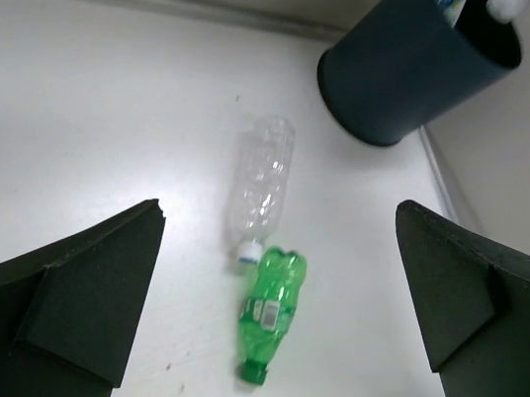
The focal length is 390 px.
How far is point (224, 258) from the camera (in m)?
0.50
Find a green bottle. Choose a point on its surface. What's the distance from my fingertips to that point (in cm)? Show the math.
Where the fingertips would meet: pixel (278, 207), depth ≈ 14.9 cm
Green bottle: pixel (272, 303), depth ≈ 45.7 cm
Ahead = object depth − fingertip depth = 45.7 − 14.9 = 30.8 cm
Right of the fingertips ≈ -1.9 cm
Down from the fingertips ≈ 14.8 cm
Total distance = √(ahead² + right² + down²) = √(30.8² + (-1.9)² + 14.8²) = 34.2 cm
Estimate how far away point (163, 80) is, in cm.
55.2
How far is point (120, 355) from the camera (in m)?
0.11
